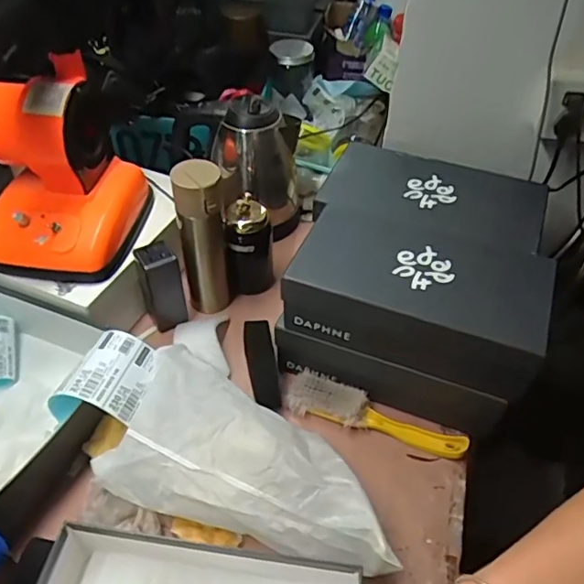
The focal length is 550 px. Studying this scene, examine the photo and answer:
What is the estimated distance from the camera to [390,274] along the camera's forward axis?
640 millimetres

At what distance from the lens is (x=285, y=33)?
109.9cm

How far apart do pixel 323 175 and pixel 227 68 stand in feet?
0.92

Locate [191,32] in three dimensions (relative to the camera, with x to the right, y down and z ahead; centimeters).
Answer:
(-19.2, -49.7, 104.9)

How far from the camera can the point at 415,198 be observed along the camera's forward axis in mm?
756

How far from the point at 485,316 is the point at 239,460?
1.018ft

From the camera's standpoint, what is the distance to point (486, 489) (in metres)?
1.37

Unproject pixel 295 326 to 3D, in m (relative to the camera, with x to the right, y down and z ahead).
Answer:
(0.004, 0.043, 0.688)

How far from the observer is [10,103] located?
0.66m

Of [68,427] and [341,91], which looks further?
[341,91]

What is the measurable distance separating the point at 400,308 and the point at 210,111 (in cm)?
44.1

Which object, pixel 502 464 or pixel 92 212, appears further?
pixel 502 464

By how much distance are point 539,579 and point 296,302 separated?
38.9 cm

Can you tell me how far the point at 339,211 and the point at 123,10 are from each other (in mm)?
668

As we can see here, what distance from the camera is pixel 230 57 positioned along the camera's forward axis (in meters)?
1.07

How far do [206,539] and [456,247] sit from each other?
17.54 inches

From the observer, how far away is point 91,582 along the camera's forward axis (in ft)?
1.84

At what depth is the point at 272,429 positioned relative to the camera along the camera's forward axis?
615 millimetres

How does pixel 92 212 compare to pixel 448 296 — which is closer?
pixel 448 296

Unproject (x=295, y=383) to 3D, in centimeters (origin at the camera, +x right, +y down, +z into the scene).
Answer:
(0.4, 12.4, 74.1)

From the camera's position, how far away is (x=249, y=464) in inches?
23.14

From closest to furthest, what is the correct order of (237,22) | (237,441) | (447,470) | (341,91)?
(237,441) < (447,470) < (237,22) < (341,91)

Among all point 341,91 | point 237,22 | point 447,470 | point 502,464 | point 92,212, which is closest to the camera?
point 447,470
